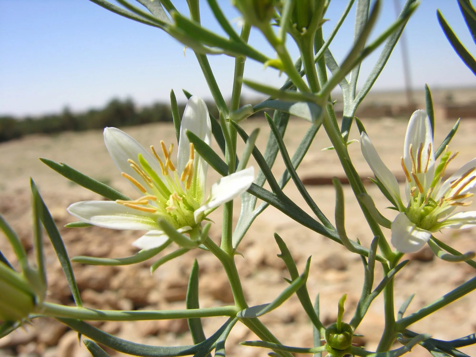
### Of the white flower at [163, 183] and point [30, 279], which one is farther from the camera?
The white flower at [163, 183] is further away.

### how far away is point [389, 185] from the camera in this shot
3.8 in or so.

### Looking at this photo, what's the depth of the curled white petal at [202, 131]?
Maybe 3.9 in.

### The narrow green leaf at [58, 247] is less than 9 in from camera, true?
yes

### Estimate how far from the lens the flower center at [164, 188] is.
Roughly 3.9 in.

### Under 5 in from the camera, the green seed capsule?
yes

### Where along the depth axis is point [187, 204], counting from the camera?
Around 3.9 in.

